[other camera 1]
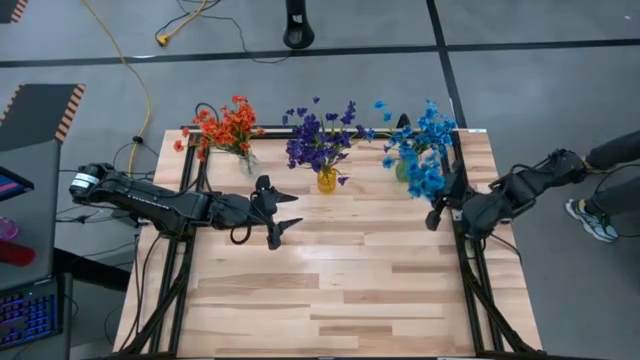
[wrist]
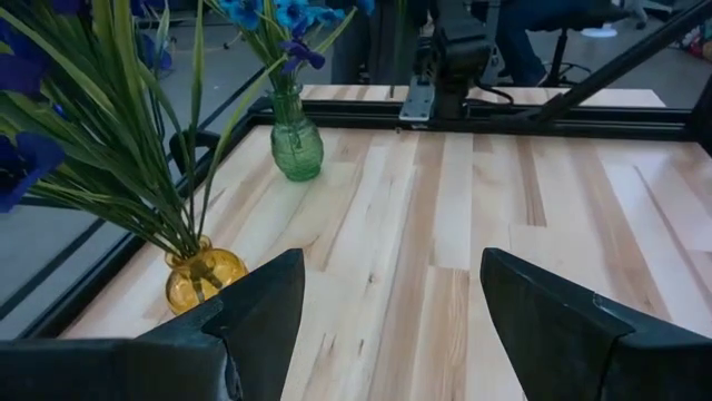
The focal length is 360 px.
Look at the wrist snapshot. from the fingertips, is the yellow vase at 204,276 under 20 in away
Yes.
